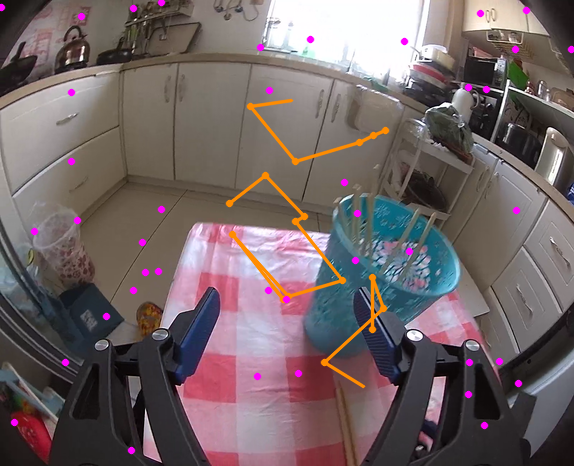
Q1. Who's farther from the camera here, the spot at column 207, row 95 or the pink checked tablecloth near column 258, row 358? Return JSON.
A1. {"value": "spot at column 207, row 95"}

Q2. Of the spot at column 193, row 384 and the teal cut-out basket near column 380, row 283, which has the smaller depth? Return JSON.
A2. {"value": "teal cut-out basket near column 380, row 283"}

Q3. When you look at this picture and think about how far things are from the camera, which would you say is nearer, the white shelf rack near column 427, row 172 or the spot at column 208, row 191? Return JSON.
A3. {"value": "white shelf rack near column 427, row 172"}

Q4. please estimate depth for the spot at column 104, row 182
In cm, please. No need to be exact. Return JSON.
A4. {"value_cm": 92}

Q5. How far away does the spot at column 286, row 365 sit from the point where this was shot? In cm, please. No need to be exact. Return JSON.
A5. {"value_cm": 22}

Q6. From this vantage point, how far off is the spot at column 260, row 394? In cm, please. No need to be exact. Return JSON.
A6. {"value_cm": 18}

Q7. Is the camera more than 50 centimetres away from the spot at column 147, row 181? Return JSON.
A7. {"value": true}

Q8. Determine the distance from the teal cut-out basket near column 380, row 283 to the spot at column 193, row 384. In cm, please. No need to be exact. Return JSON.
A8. {"value_cm": 20}

